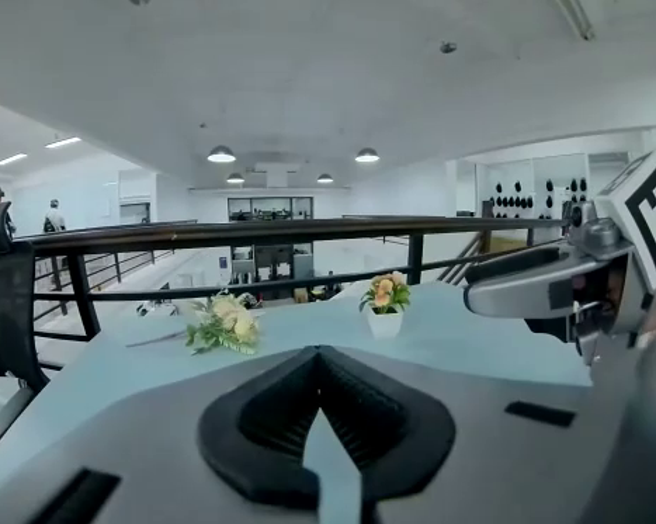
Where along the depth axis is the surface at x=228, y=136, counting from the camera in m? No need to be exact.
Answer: 4.4 meters
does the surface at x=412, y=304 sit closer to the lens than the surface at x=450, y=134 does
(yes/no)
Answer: Yes
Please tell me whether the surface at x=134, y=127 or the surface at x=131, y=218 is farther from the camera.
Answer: The surface at x=131, y=218
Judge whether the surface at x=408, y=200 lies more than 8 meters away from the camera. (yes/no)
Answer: No
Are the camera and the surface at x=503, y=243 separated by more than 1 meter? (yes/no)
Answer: Yes
